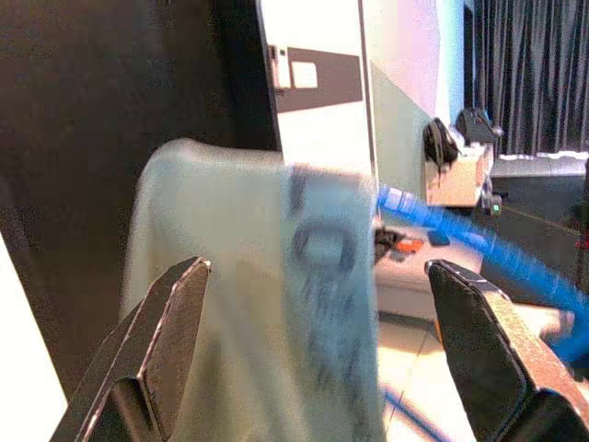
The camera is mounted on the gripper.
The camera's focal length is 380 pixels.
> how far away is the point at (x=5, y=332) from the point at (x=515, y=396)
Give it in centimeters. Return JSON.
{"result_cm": 76.6}
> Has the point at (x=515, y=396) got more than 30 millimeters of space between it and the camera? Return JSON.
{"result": true}
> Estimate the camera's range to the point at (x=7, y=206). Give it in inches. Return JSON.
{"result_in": 24.8}
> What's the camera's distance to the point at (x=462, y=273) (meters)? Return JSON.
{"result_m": 0.097}
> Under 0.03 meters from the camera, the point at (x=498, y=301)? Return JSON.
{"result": false}
